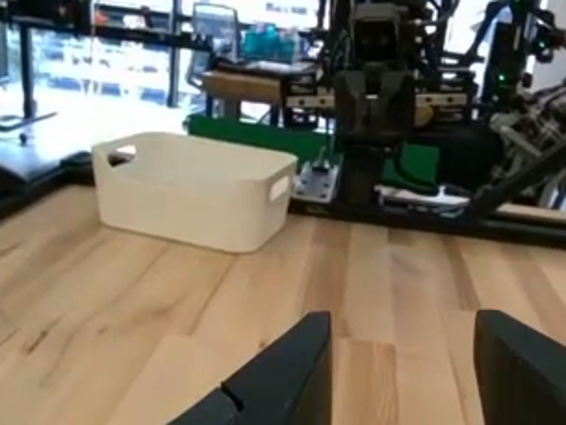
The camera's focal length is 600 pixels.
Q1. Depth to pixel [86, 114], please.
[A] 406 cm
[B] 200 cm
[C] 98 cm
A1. A

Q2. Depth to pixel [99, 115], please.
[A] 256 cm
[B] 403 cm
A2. B

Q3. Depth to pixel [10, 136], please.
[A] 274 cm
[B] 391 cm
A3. B

